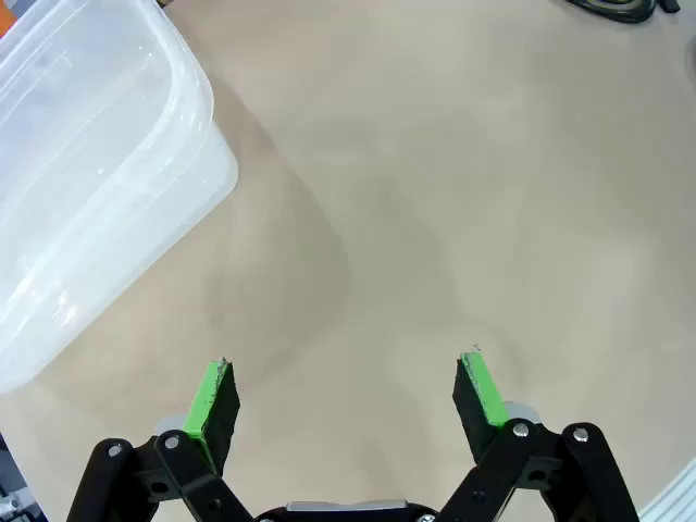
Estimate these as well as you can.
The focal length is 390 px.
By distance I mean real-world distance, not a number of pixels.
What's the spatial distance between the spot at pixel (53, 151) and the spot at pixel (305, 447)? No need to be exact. roughly 0.33m
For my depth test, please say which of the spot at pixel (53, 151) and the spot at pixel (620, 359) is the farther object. the spot at pixel (53, 151)
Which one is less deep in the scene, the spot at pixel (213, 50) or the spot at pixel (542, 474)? the spot at pixel (542, 474)
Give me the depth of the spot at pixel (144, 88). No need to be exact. roughly 0.27m
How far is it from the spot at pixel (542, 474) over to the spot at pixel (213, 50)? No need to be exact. roughly 0.34m
